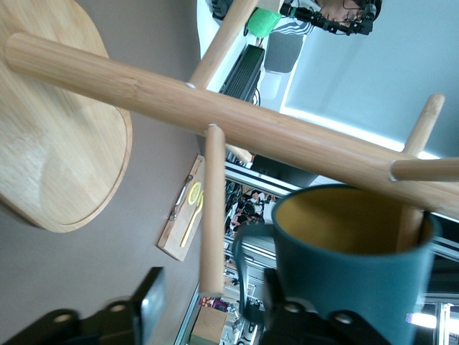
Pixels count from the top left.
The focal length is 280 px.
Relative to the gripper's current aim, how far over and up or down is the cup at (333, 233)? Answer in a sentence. To center the cup on the tool axis, the gripper moves 0.071 m to the right and 0.028 m up.
